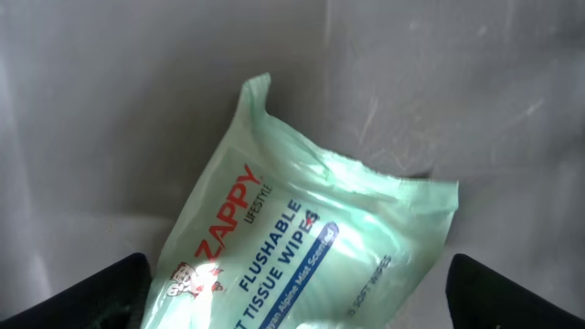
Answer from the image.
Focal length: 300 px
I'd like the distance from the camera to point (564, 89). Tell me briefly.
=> Point (564, 89) appears at a camera distance of 9.8 cm.
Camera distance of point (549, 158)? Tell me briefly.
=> The camera's distance to point (549, 158) comes out to 10.3 cm.
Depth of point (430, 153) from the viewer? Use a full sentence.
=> The estimated depth of point (430, 153) from the camera is 10.7 cm.
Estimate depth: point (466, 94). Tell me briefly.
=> Measured from the camera, point (466, 94) is 10.3 cm away.
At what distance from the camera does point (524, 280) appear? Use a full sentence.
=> From the viewpoint of this photo, point (524, 280) is 11.3 cm away.
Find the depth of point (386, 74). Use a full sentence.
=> In this image, the depth of point (386, 74) is roughly 10.4 cm.
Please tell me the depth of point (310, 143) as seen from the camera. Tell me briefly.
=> The photo places point (310, 143) at a depth of 10.3 cm.
